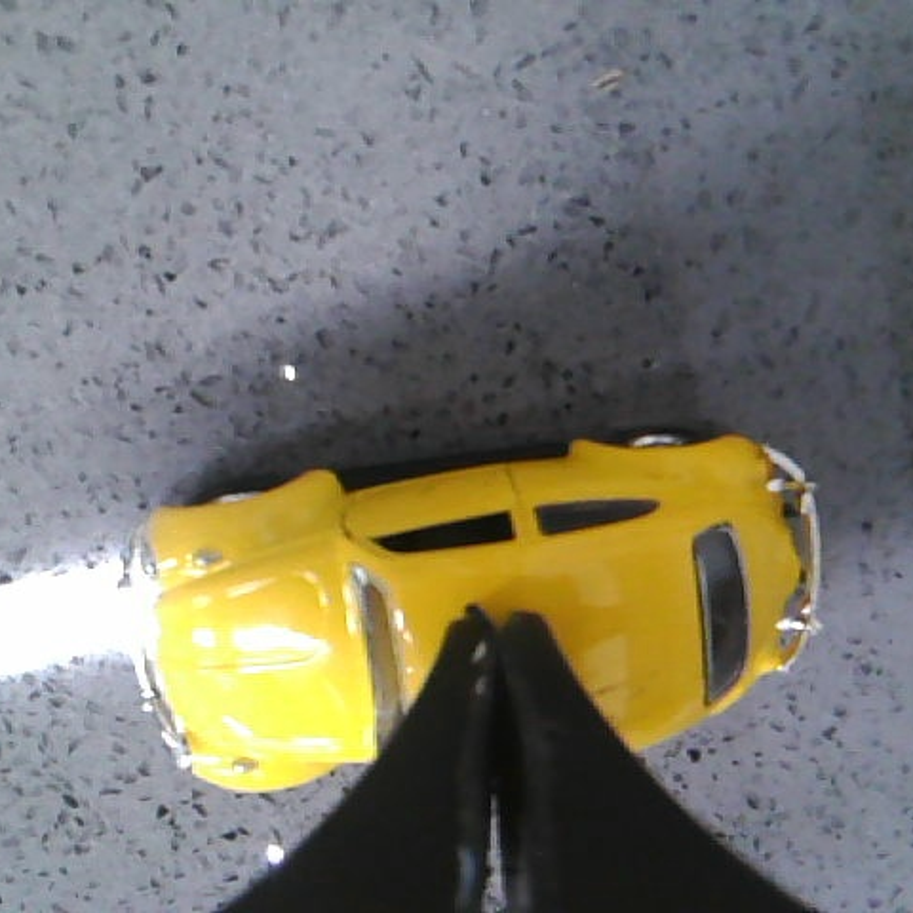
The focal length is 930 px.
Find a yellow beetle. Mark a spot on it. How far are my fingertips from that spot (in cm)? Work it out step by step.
Where the fingertips would meet: pixel (508, 689), depth ~ 11.7 cm
Yellow beetle: pixel (299, 603), depth ~ 12.9 cm
Forward = object depth - fingertip depth = 12.9 - 11.7 = 1.2 cm
Right of the fingertips ~ -2.9 cm
Down from the fingertips ~ -0.9 cm
Total distance = sqrt(forward**2 + right**2 + down**2) = sqrt(1.2**2 + (-2.9)**2 + (-0.9)**2) = 3.3 cm
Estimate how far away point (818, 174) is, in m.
0.16
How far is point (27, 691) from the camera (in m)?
0.16
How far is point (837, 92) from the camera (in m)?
0.16
